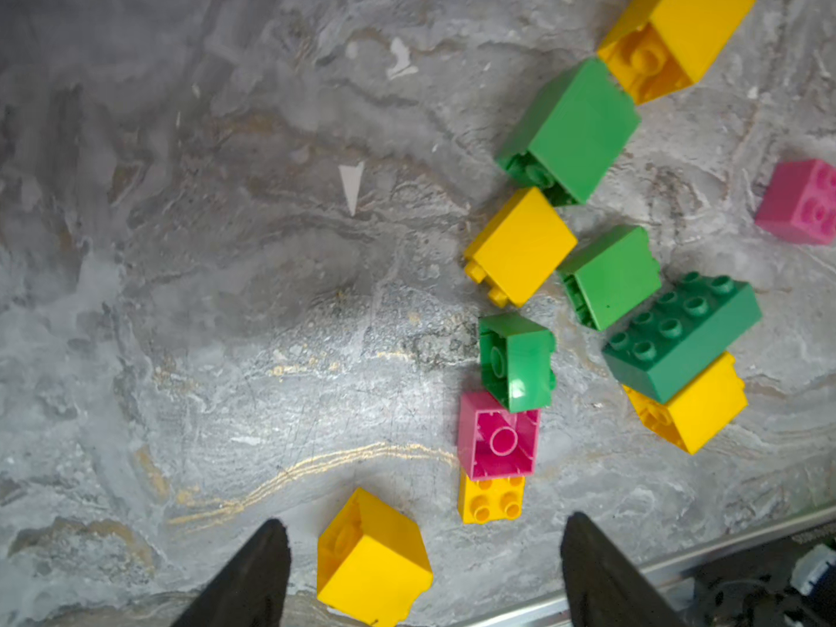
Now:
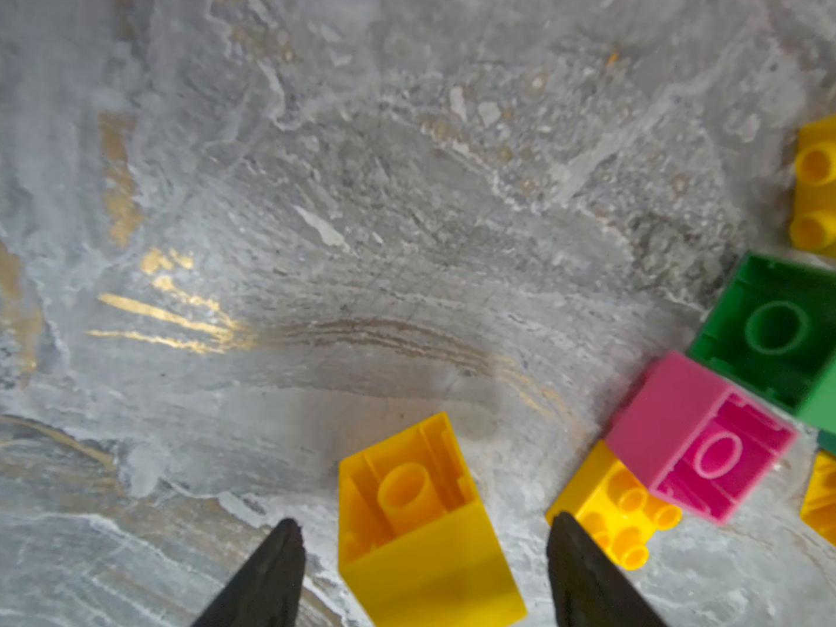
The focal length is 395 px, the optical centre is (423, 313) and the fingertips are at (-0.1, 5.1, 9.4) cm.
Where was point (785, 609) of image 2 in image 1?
[689, 481]
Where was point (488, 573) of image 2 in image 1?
[393, 567]
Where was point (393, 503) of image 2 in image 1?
[339, 549]
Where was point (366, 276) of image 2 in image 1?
[280, 447]
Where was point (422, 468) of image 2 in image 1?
[349, 524]
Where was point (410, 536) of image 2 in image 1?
[342, 565]
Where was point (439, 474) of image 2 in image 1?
[358, 525]
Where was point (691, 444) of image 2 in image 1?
[480, 443]
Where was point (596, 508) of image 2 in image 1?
[475, 493]
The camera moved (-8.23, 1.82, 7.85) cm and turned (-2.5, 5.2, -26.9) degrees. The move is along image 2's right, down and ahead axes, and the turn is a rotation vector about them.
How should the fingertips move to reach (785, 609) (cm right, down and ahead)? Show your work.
Same point in image 1: (689, 481)
Lens distortion: small
Corrected for the turn = (689, 481) rotated by (2.5, -5.2, 26.9) degrees = (544, 542)
Parallax in x = 544 − 785 = -241 px
Pixels from centre = 544 − 423 = 121 px
Depth = (focal length × move right − pixels from centre × move ahead) ÷ parallax = (395 × (-8.23) − 121 × 7.85) ÷ (-241) = (-3250.85 − 949.85) ÷ (-241) = -4200.7 ÷ (-241) = 17.4 cm
Right of the camera ≈ 16.1 cm
Down from the camera ≈ 12.2 cm
Offset = (right, down, depth) − fingertips = (16.1, 12.2, 17.4) − (-0.1, 5.1, 9.4) = (16.2, 7.1, 8.0) cm
Would closing now pinch that exact spot? no
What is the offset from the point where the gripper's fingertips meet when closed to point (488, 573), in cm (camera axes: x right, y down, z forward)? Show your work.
Same point in image 1: (393, 567)
Lens distortion: small
Corrected for the turn = (393, 567) rotated by (2.5, -5.2, 26.9) degrees = (251, 501)
Parallax in x = 251 − 488 = -237 px
Pixels from centre = 251 − 423 = -172 px
Depth = (focal length × move right − pixels from centre × move ahead) ÷ parallax = (395 × (-8.23) − (-172) × 7.85) ÷ (-237) = (-3250.85 − (-1350.2)) ÷ (-237) = -1900.65 ÷ (-237) = 8.0 cm
Right of the camera ≈ 1.3 cm
Down from the camera ≈ 4.9 cm
Offset = (right, down, depth) − fingertips = (1.3, 4.9, 8.0) − (-0.1, 5.1, 9.4) = (1.4, -0.2, -1.4) cm
Would closing now pinch that exact spot? yes
